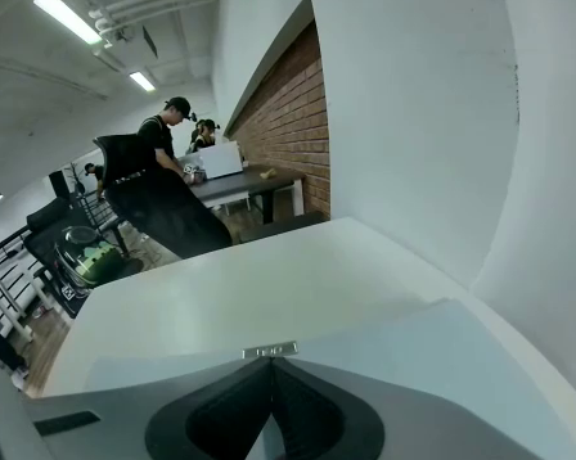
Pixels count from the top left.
please estimate depth for the point at (297, 189)
46.2 inches
From where this photo was taken, how far away is the point at (234, 252)?
14.2 inches
What's the camera's distance to the point at (355, 175)?
16.7 inches
The point at (189, 93) vs the point at (108, 291), which is nearer the lens?
The point at (108, 291)
